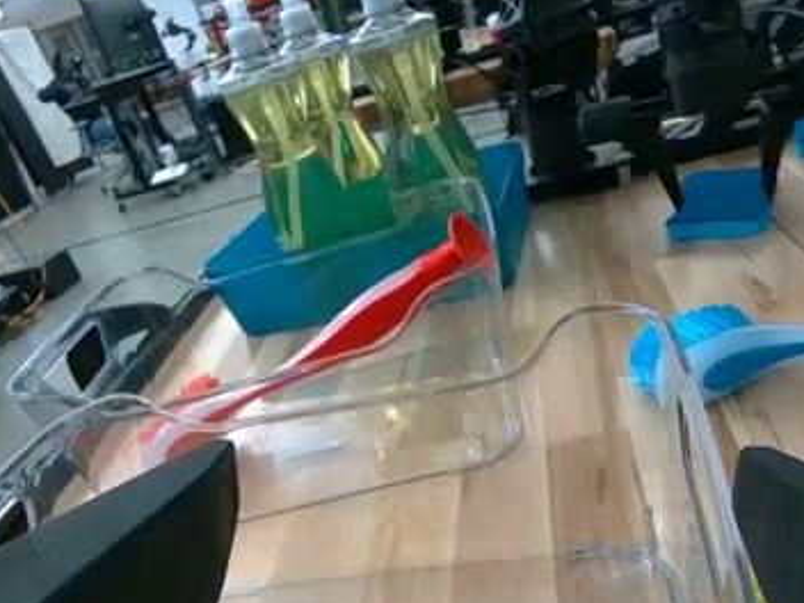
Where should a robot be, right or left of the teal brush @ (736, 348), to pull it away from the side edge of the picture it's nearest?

left

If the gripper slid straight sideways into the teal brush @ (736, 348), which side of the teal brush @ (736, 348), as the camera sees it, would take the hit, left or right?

left

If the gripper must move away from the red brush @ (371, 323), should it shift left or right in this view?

right

